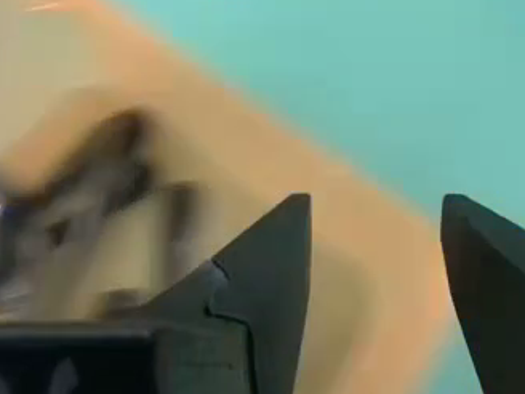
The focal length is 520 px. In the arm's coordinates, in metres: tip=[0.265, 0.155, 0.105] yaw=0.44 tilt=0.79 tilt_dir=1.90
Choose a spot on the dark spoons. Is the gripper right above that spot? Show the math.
Dark spoons: pixel (39, 209)
Spot straight below the gripper: (325, 291)
Offset right in the picture ≈ -0.116 m
Offset up in the picture ≈ 0.028 m
Picture right, in the arm's axes = (cos(yaw), sin(yaw)) = (cos(0.44), sin(0.44)) = (0.905, 0.426)
Picture up, in the arm's axes = (-sin(yaw), cos(yaw)) = (-0.426, 0.905)
Move = offset right × picture right + offset up × picture up = -0.116 × (0.905, 0.426) + 0.028 × (-0.426, 0.905) = (-0.117, -0.024) m
Goal = tip + move = (0.265, 0.155) + (-0.117, -0.024) = (0.148, 0.131) m
Length of the move = √((-0.117)² + (-0.024)²) = 0.119 m
Lined up (within 0.02 m)? 0.119 ≥ 0.02, so no
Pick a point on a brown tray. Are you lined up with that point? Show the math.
Brown tray: pixel (293, 167)
Spot straight below the gripper: (325, 291)
Offset right in the picture ≈ -0.015 m
Offset up in the picture ≈ 0.052 m
Picture right, in the arm's axes = (cos(yaw), sin(yaw)) = (cos(0.44), sin(0.44)) = (0.905, 0.426)
Picture up, in the arm's axes = (-sin(yaw), cos(yaw)) = (-0.426, 0.905)
Move = offset right × picture right + offset up × picture up = -0.015 × (0.905, 0.426) + 0.052 × (-0.426, 0.905) = (-0.036, 0.041) m
Goal = tip + move = (0.265, 0.155) + (-0.036, 0.041) = (0.229, 0.196) m
Length of the move = √((-0.036)² + 0.041²) = 0.055 m
Lined up (within 0.02 m)? 0.055 ≥ 0.02, so no
